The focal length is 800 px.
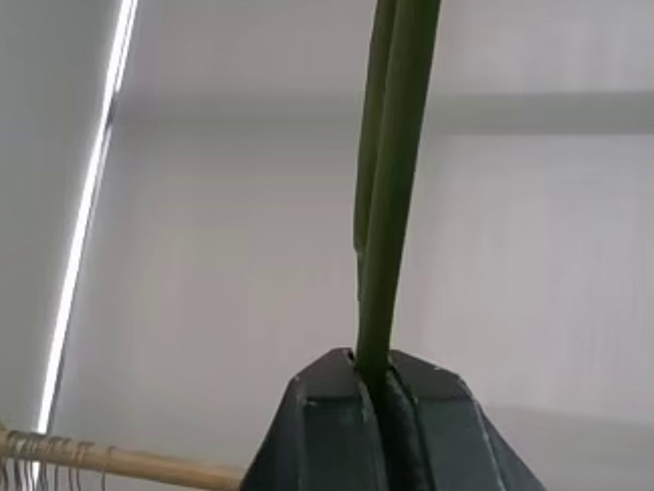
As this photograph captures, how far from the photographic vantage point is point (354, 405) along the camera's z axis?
77 millimetres

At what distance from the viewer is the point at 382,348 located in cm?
8.6

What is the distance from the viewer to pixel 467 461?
0.230 ft

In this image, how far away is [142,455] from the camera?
0.813 m

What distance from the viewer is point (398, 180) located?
81 millimetres

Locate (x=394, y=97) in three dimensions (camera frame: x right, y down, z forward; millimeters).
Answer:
(6, -13, 76)

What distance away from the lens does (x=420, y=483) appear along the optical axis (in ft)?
0.223

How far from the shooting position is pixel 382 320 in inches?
3.37

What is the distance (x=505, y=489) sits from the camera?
6.8cm

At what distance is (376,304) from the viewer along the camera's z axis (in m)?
0.085
